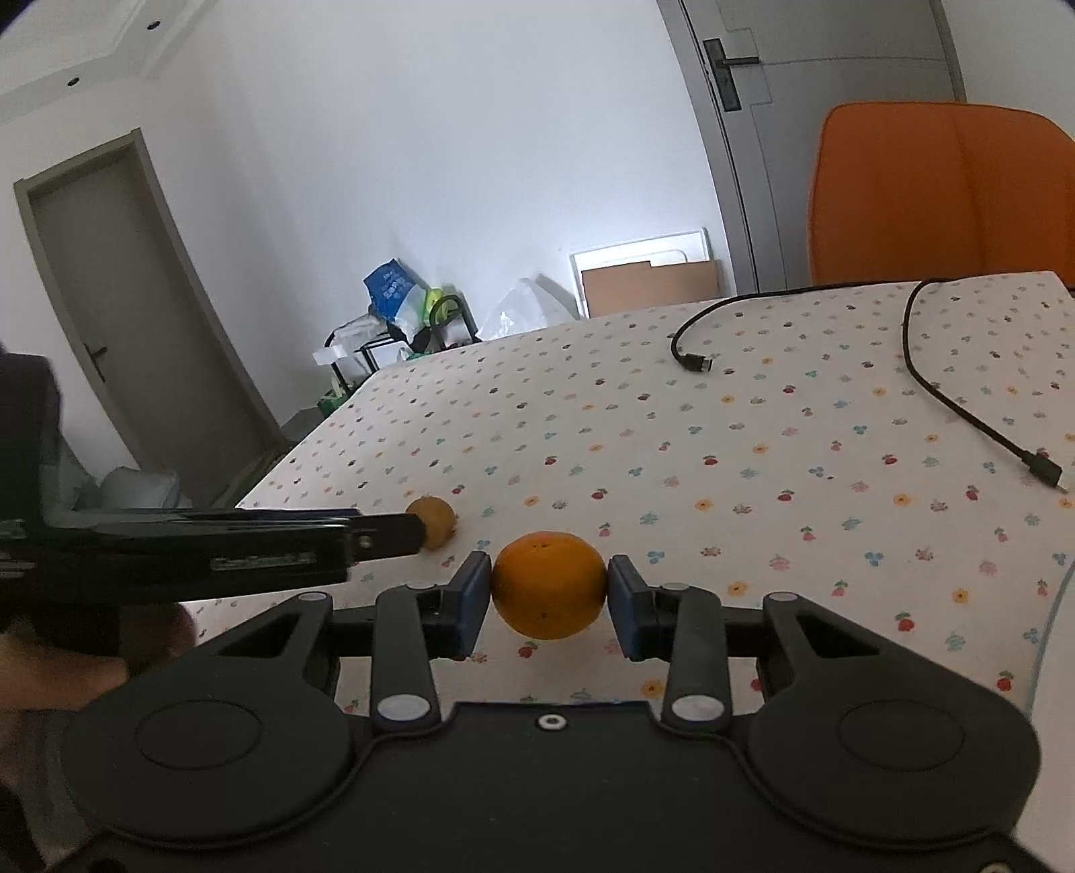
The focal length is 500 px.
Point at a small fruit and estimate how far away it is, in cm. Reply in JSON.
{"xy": [438, 516], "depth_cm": 24.3}
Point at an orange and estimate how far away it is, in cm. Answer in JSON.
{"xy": [550, 583], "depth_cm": 12.2}
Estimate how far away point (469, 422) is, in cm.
34.9
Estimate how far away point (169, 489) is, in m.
1.173
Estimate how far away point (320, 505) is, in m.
0.324
